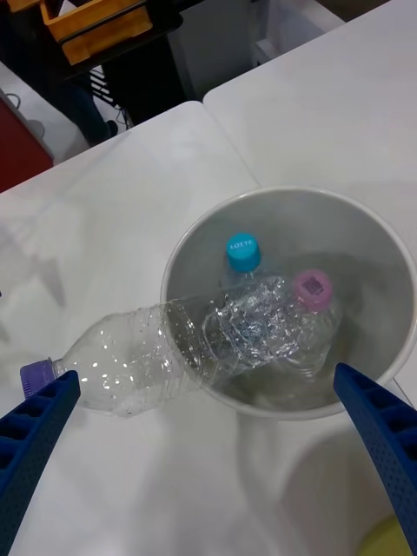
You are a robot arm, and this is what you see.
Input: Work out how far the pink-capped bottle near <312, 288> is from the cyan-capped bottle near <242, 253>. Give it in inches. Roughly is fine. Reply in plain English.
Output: About 3 inches.
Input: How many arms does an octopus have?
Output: Eight
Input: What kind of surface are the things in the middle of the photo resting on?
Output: They are resting on a smooth white tabletop.
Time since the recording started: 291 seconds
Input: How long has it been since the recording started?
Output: 291 seconds
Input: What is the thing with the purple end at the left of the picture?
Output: A clear plastic bottle
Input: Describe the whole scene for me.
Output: A robot gripper or hand-held gripper is above a white table, with its two blue fingers showing at the lower left and right. A round, pale container holds clear plastic bottles, and one more clear bottle with a purple cap sticks out over its rim. Behind the table there are dark items, an orange-yellow object and something red.
